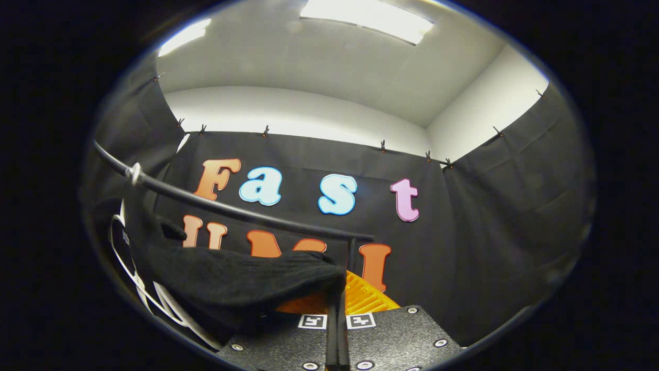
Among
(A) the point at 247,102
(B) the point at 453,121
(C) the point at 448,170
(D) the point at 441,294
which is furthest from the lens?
(B) the point at 453,121

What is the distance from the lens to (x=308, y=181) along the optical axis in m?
0.892

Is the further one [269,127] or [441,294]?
[269,127]

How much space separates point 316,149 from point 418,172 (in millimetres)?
685

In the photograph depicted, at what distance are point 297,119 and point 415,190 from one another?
3.721ft

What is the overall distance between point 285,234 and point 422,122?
94.46 inches

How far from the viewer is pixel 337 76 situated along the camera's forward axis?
1547 mm

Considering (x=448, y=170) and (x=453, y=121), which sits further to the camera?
(x=453, y=121)

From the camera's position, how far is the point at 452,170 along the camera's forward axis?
3.307 feet

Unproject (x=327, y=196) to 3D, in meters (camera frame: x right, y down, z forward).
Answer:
(-0.012, 0.061, 0.855)

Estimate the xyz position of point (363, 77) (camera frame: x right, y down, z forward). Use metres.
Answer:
(0.381, -1.410, 1.525)

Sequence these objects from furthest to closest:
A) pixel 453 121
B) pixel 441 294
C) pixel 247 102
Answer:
pixel 453 121 > pixel 247 102 > pixel 441 294

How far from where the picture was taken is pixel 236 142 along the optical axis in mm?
978

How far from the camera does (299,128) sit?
1.303 meters

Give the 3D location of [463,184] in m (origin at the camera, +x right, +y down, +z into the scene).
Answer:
(0.916, -0.015, 0.875)

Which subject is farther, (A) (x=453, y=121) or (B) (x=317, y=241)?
(A) (x=453, y=121)

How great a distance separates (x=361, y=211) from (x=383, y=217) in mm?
123

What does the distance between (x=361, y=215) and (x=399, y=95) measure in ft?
5.994

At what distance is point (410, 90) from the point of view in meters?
1.562

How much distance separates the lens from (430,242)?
745 millimetres

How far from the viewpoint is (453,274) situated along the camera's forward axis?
642 millimetres

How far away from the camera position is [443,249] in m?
0.726

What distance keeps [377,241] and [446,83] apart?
218.4 centimetres
